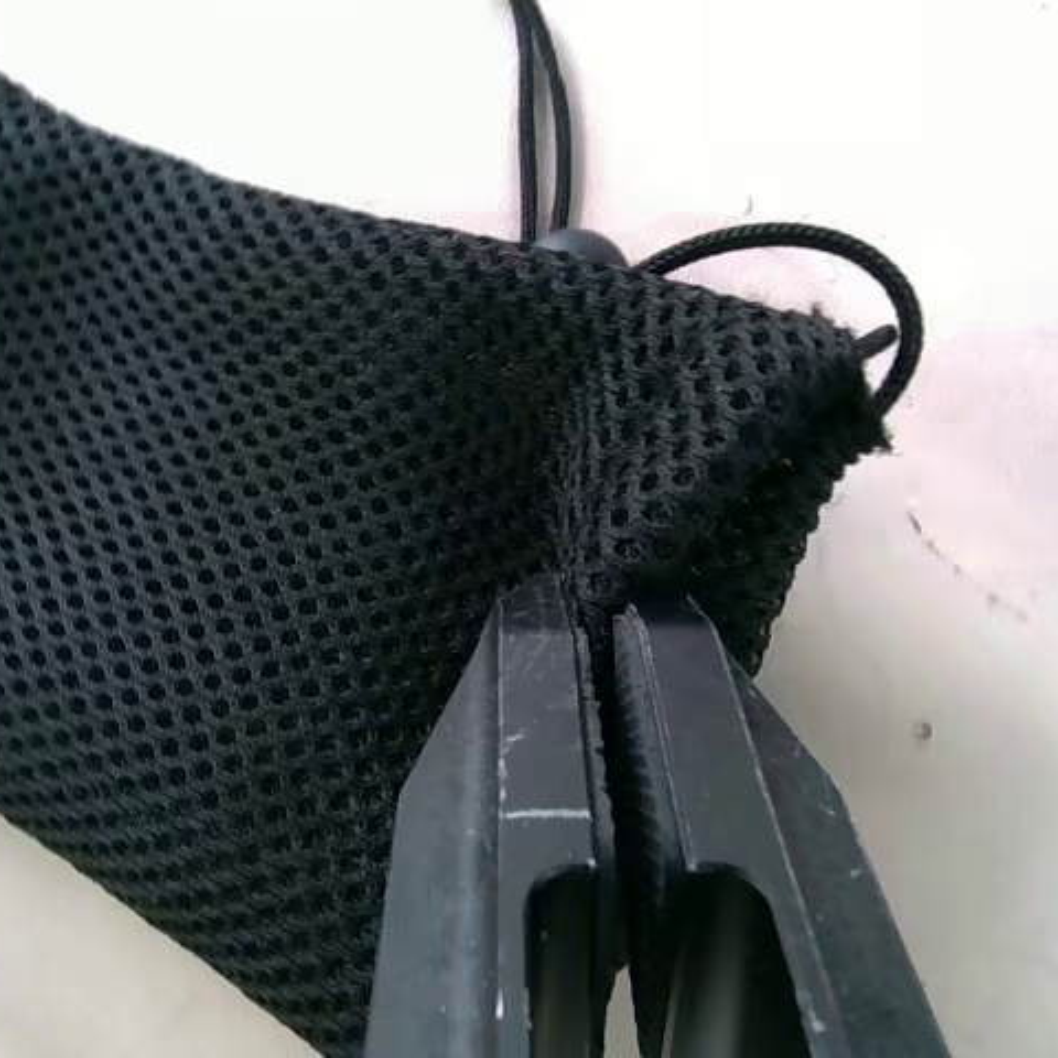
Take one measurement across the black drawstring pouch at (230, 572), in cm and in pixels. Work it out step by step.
Actual span ≈ 8.6 cm
Edges: (69, 859), (426, 226)
Apparent span = √((426 - 69)² + (859 - 226)²) = 727 px
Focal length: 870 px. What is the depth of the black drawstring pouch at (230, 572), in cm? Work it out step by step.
Depth = focal length × actual span / apparent span = 870 × 8.6 / 727 = 10.3 cm
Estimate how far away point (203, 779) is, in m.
0.097
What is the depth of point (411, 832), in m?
0.061
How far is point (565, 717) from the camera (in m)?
0.066
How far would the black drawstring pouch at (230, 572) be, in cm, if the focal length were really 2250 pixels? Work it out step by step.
Depth = focal length × actual span / apparent span = 2250 × 8.6 / 727 = 26.6 cm
